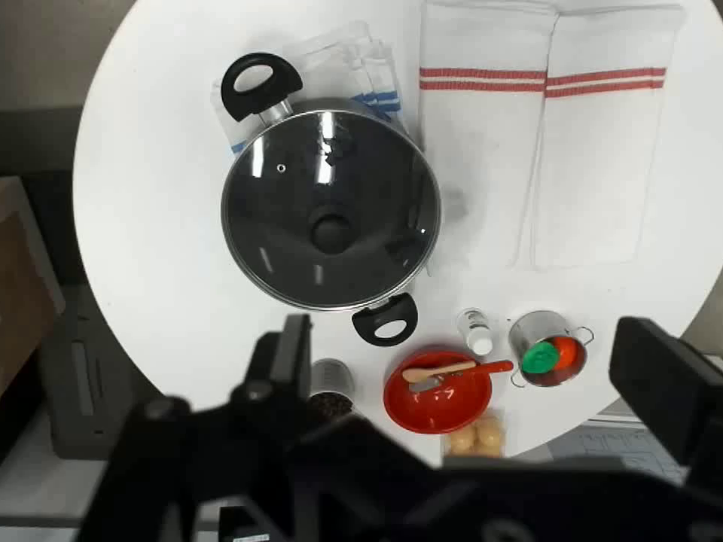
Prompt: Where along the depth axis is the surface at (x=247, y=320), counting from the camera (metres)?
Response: 0.822

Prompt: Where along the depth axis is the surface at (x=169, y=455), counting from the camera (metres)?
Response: 0.094

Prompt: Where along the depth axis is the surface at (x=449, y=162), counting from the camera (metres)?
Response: 0.711

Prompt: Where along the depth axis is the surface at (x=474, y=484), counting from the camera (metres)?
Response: 0.086

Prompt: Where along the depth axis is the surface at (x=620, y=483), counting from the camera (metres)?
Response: 0.094

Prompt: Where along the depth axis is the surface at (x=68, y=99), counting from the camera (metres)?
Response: 1.317

